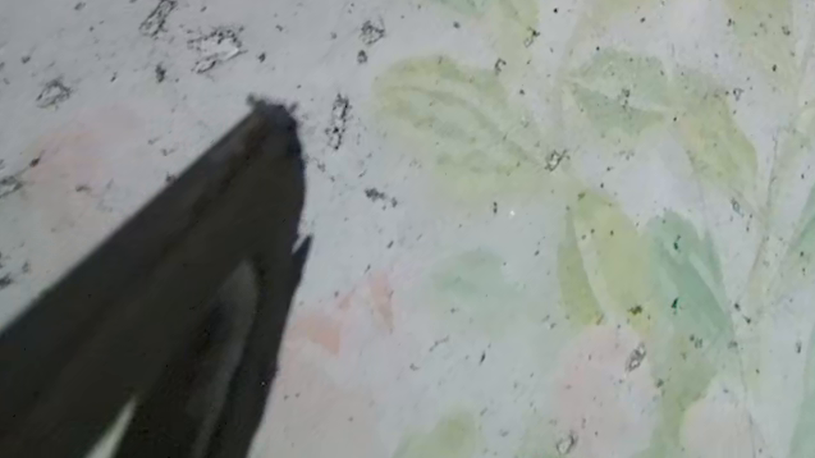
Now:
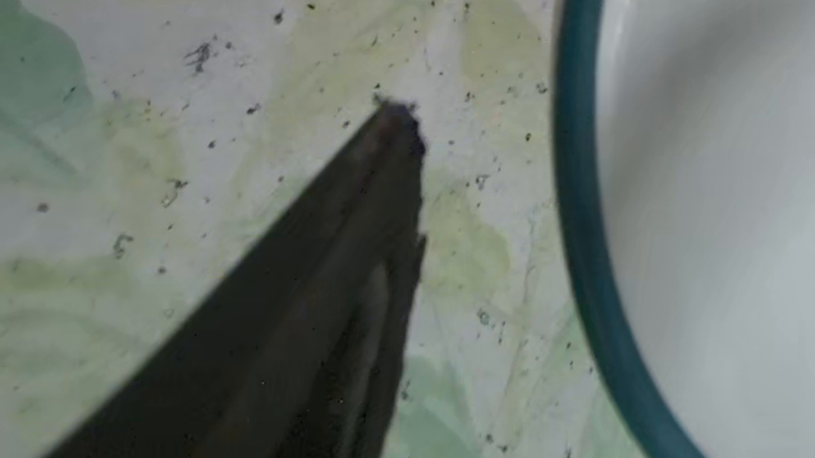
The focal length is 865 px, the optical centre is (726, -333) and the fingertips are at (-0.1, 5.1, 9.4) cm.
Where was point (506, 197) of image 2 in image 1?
[755, 113]
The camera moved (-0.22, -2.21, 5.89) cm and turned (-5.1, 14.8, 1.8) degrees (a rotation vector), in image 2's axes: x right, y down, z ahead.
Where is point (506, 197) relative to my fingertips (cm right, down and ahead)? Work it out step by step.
Same point in image 1: (755, 113)
Lens distortion: small
Without the rotation = (755, 113) rotated by (5.1, -14.8, -1.8) degrees = (544, 30)
Parallax in y = 30 - 197 = -167 px
Pixels from centre = 30 - (-333) = 363 px
Depth = (focal length * move down - pixels from centre * move ahead) / parallax = (865 * (-2.21) - 363 * 5.89) / (-167) = (-1911.65 - 2138.07) / (-167) = -4049.72 / (-167) = 24.2 cm
Right of the camera ~ -6.2 cm
Down from the camera ~ 13.9 cm
Offset = (right, down, depth) - fingertips = (-6.2, 13.9, 24.2) - (-0.1, 5.1, 9.4) = (-6.1, 8.8, 14.8) cm
Between the fingers? no
